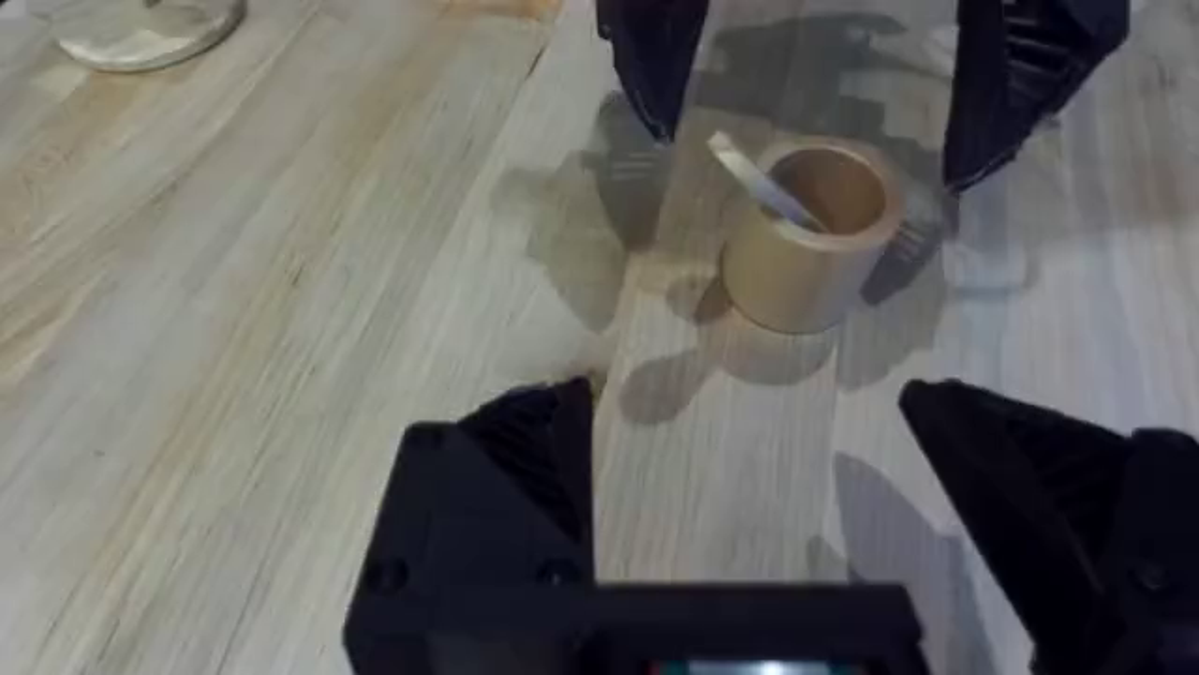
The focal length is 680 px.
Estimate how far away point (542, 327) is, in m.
0.293
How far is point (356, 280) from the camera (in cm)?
30.4
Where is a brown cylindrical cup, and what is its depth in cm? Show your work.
Location: (797, 269)
Endpoints: (772, 329), (852, 141)
Apparent span = √((852 - 772)² + (329 - 141)²) = 204 px
Actual span ≈ 8.0 cm
Depth = focal length × actual span / apparent span = 680 × 8.0 / 204 = 26.7 cm
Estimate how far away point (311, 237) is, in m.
0.316
